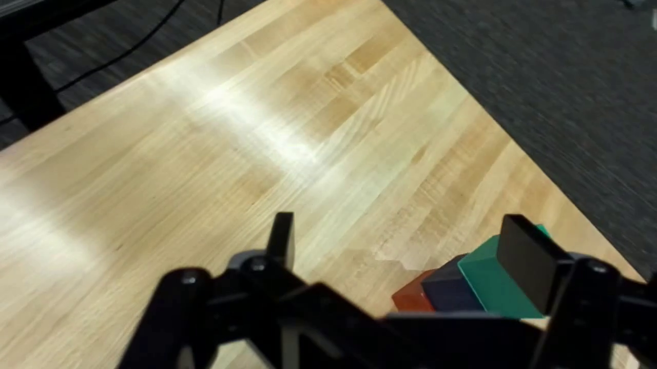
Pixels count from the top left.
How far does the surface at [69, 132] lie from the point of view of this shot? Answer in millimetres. I'd estimate 298 millimetres.
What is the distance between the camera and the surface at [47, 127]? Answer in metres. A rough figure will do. About 0.29 metres from the camera.
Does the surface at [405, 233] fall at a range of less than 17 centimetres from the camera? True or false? False.
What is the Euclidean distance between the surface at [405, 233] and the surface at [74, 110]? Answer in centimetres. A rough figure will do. Somewhere around 31 centimetres.
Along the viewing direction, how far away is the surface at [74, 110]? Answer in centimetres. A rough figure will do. I'd estimate 30 centimetres.
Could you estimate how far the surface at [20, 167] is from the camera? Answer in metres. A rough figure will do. Looks like 0.28 metres.
